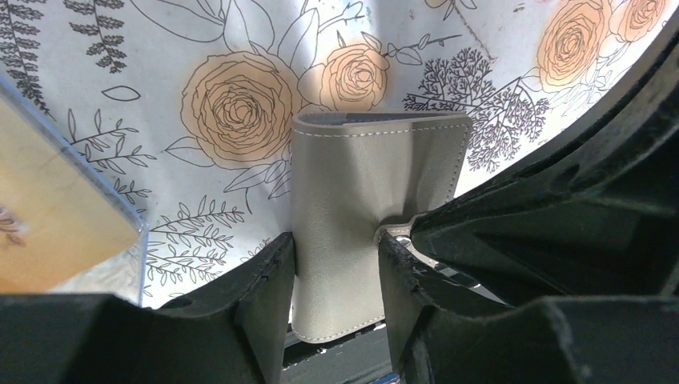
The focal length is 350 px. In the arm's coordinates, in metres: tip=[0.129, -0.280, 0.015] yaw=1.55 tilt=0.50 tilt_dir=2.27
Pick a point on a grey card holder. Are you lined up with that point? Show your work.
Grey card holder: at (378, 160)
Spot straight below the gripper: (336, 238)
Gap right in the picture ≈ 0.013 m
Gap up in the picture ≈ 0.039 m
Picture right, in the arm's axes = (cos(yaw), sin(yaw)) = (cos(1.55), sin(1.55)) = (0.021, 1.000)
Picture up, in the arm's axes = (-sin(yaw), cos(yaw)) = (-1.000, 0.021)
Move = gap right · picture right + gap up · picture up = 0.013 · (0.021, 1.000) + 0.039 · (-1.000, 0.021) = (-0.039, 0.014) m
Target = tip + move = (0.129, -0.280) + (-0.039, 0.014) = (0.090, -0.266) m
Length of the move = √((-0.039)² + 0.014²) = 0.041 m
Lined up (within 0.02 m)? 0.041 ≥ 0.02, so no
